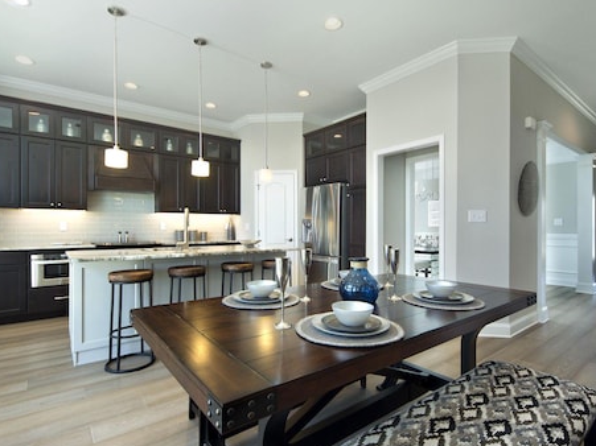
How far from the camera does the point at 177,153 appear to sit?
5326 millimetres

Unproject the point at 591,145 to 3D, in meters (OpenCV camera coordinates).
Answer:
(4.73, -1.24, 5.35)

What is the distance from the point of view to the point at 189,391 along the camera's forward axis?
2.96 ft

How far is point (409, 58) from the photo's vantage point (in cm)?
361

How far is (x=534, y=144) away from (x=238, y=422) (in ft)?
13.8

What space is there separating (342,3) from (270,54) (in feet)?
3.57

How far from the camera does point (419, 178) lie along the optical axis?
548 centimetres

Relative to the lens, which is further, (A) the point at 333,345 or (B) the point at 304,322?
(B) the point at 304,322

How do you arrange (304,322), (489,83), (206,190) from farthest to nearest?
1. (206,190)
2. (489,83)
3. (304,322)

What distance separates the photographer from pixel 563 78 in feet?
13.2

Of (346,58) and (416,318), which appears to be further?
(346,58)

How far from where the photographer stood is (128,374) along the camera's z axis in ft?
8.41

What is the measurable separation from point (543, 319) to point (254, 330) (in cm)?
403

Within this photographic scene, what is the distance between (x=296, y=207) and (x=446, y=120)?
2.78 m

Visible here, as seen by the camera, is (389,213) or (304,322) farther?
(389,213)

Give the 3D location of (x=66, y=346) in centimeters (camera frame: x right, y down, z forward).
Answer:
(-215, 115, 315)

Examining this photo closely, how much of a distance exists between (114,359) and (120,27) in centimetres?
297

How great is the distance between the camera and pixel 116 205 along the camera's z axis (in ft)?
16.6

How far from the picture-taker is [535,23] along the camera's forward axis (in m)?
2.98

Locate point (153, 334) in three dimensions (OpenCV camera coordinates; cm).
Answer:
(-52, 41, 122)

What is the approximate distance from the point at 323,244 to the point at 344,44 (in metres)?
2.67

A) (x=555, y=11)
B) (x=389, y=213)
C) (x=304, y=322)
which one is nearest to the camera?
(x=304, y=322)

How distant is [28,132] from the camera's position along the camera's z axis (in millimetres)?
4188
